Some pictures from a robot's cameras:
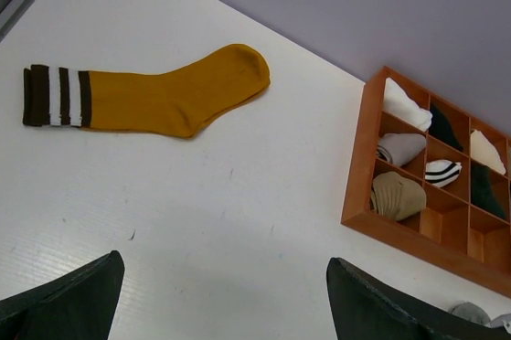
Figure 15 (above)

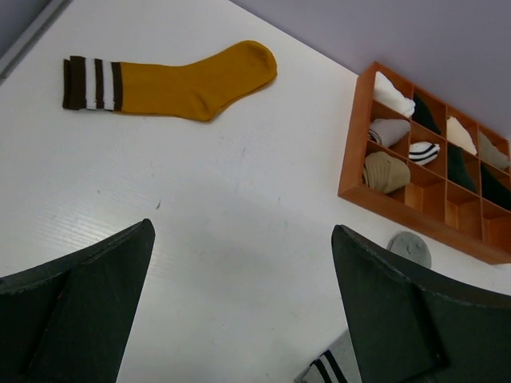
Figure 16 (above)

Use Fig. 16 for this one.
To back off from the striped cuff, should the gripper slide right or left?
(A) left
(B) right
B
